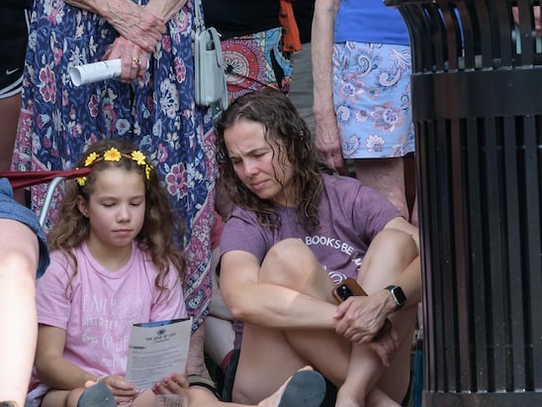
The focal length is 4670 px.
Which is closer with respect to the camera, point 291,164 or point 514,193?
point 514,193

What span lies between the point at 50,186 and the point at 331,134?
39.7 inches

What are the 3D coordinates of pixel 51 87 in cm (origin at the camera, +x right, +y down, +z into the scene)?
(-78, -41, 1656)

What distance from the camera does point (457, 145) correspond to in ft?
42.6

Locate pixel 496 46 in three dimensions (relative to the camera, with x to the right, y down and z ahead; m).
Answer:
(0.62, -0.43, 12.91)

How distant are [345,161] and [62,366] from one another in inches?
95.1

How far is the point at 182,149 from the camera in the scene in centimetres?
1668

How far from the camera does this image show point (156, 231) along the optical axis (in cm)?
1553

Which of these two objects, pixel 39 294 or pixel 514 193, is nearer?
pixel 514 193

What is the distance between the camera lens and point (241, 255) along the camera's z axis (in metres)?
15.2

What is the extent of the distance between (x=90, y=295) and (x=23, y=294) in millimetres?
1226

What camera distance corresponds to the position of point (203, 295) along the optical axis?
54.3 ft

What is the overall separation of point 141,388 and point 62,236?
84cm

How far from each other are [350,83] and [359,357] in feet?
6.00

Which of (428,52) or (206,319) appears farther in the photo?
(206,319)

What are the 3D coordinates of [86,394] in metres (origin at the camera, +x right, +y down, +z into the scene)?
(-0.56, 0.58, 14.09)

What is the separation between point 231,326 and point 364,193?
93 cm

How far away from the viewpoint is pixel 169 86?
16558 millimetres

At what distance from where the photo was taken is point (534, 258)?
42.1 feet

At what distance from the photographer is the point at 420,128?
13289mm

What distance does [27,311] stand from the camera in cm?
1402
